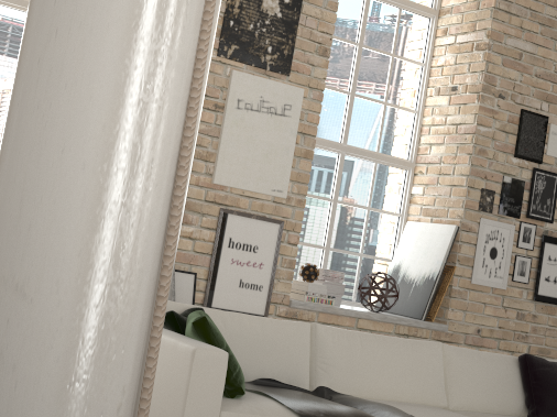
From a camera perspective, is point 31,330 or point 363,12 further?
point 363,12

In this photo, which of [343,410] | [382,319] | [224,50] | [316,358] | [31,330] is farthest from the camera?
[382,319]

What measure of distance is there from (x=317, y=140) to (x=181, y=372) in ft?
12.5

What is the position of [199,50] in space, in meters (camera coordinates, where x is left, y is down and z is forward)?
(0.09, -0.19, 1.17)

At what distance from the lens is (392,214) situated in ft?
27.0

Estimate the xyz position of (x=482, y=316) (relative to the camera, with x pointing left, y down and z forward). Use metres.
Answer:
(-1.57, 0.83, 7.87)

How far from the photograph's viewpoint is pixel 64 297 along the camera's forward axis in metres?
1.09

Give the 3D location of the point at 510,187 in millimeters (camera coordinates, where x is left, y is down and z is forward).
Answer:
(-1816, -173, 7949)

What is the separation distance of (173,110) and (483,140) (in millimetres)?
6887

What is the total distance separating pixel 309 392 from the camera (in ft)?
17.6

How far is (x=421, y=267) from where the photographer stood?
7812 millimetres

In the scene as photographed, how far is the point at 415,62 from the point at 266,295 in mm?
2658

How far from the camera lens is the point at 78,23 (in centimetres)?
111

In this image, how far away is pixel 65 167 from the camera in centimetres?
110

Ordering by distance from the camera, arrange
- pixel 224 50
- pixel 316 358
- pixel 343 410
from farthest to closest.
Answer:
pixel 224 50
pixel 316 358
pixel 343 410

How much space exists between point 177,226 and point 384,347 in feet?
15.4

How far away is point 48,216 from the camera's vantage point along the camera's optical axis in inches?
43.2

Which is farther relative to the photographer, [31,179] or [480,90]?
[480,90]

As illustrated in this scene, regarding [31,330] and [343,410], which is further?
[343,410]

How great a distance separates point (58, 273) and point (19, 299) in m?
0.06

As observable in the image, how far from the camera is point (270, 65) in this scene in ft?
22.2

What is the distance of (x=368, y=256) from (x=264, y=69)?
2100 millimetres

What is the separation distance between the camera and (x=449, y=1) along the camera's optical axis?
8271 mm
